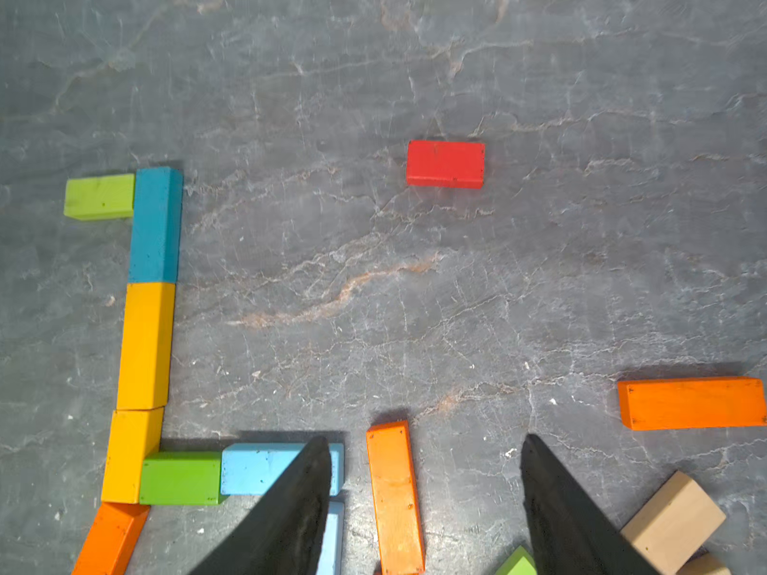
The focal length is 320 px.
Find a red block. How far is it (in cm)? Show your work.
Position in the image: (445, 164)
Endpoints: (406, 163), (485, 166)
Size in the image = √((485 − 406)² + (166 − 163)²) = 79 px
True size ≈ 6.1 cm
Depth = focal length × true size ÷ size in the image = 320 × 6.1 ÷ 79 = 24.7 cm
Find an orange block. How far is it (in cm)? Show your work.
Position in the image: (394, 497)
Endpoints: (373, 502), (417, 497)
Size in the image = √((417 − 373)² + (502 − 497)²) = 44 px
True size ≈ 3.1 cm
Depth = focal length × true size ÷ size in the image = 320 × 3.1 ÷ 44 = 22.5 cm
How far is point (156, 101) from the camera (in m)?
0.293
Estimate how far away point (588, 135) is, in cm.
26.4
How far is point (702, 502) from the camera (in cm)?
21.2
